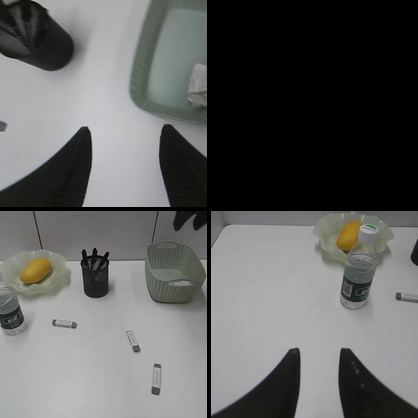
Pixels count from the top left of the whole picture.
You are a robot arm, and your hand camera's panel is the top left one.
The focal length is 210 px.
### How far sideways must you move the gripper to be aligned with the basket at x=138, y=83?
2.4 cm right.

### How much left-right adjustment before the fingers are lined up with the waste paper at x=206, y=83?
11.9 cm right.

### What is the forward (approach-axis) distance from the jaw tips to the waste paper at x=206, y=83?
Roughly 18.7 cm.

